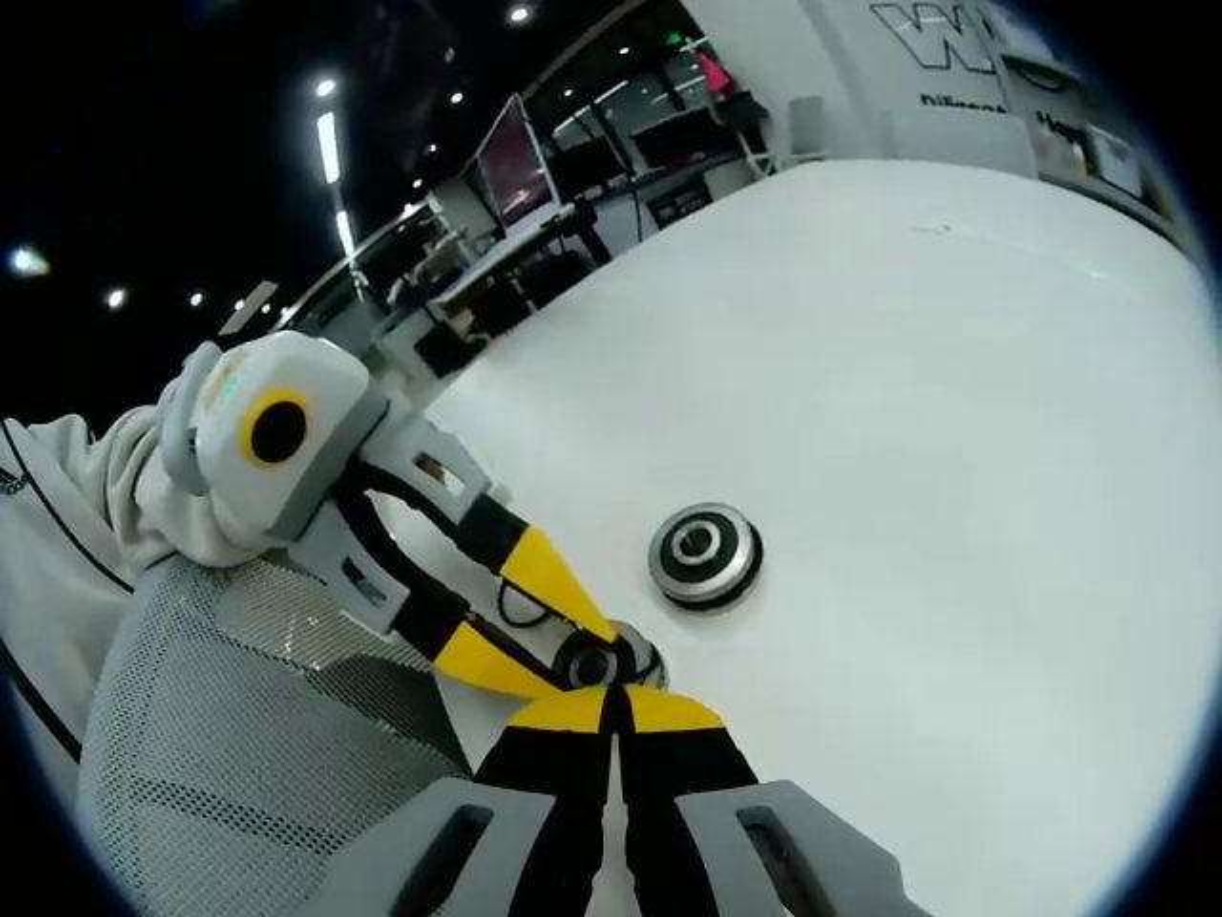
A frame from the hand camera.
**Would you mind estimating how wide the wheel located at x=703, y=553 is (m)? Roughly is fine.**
0.04

